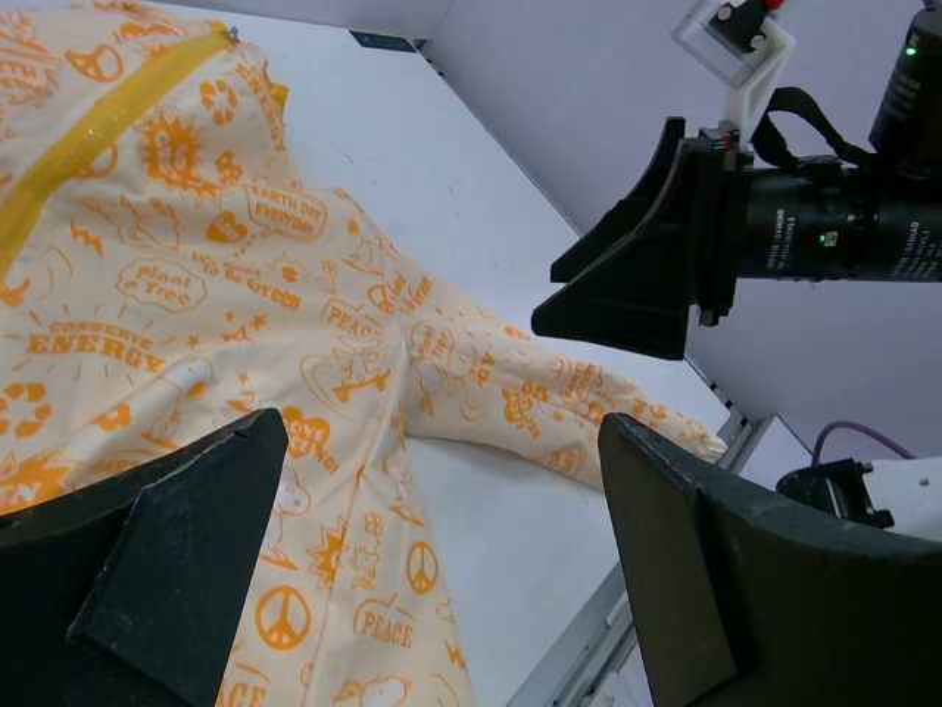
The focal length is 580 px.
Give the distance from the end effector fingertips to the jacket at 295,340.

9in in a straight line.

